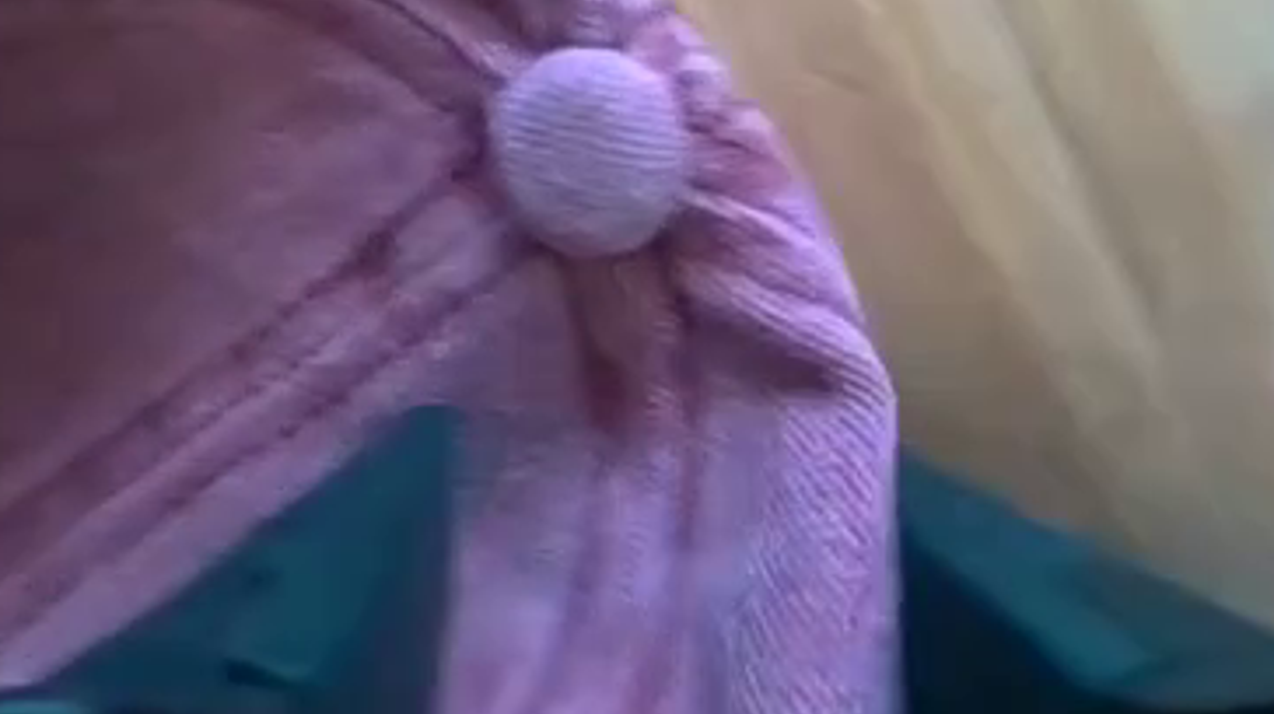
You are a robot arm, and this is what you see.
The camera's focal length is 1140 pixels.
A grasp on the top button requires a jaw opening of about 18mm.
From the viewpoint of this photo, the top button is 100mm away.
